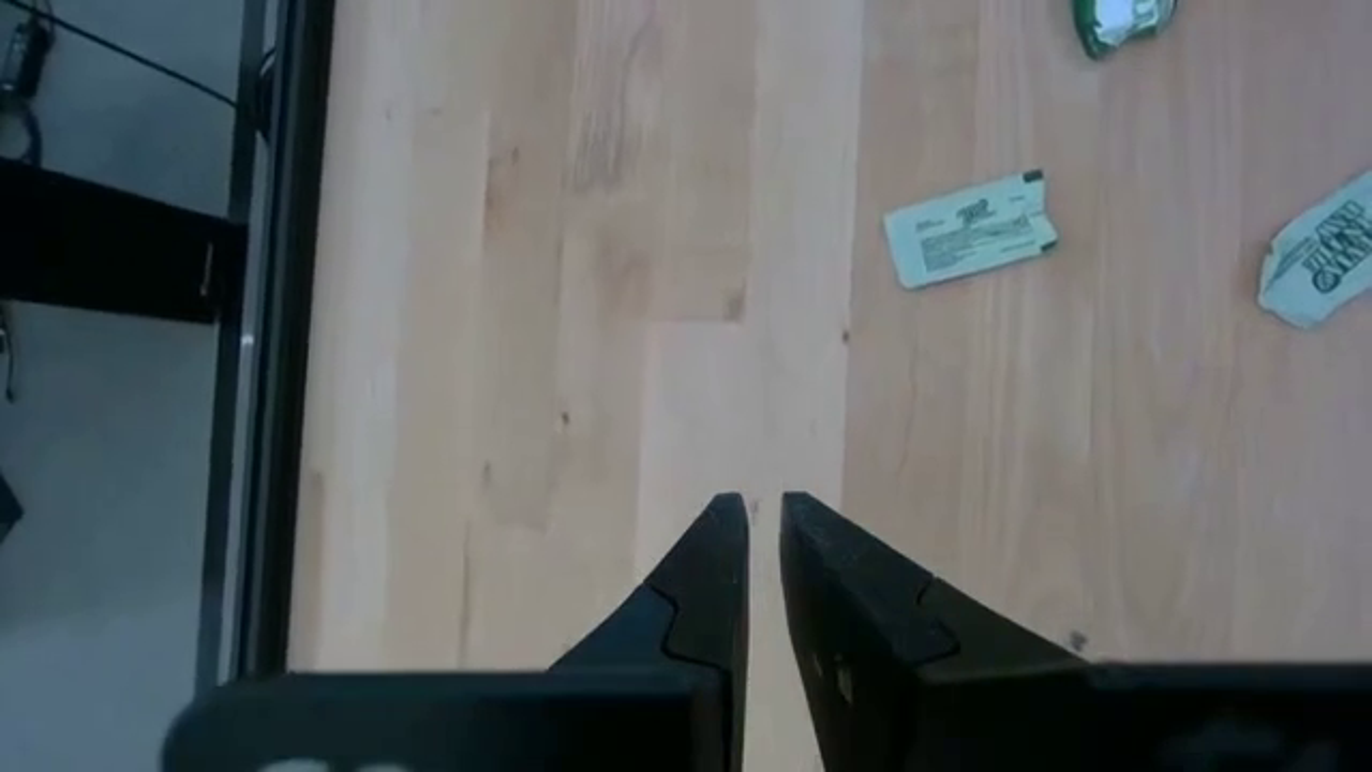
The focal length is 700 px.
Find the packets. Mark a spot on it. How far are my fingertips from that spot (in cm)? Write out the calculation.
Where the fingertips would meet: at (756, 514), depth ≈ 11.0 cm
Packets: at (970, 226), depth ≈ 28.2 cm
Forward = object depth − fingertip depth = 28.2 − 11.0 = 17.2 cm
Right of the fingertips ≈ 10.3 cm
Down from the fingertips ≈ -8.7 cm
Total distance = √(forward² + right² + down²) = √(17.2² + 10.3² + (-8.7)²) = 21.9 cm
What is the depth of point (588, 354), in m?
0.335
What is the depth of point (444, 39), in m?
0.371
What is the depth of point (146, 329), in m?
1.733
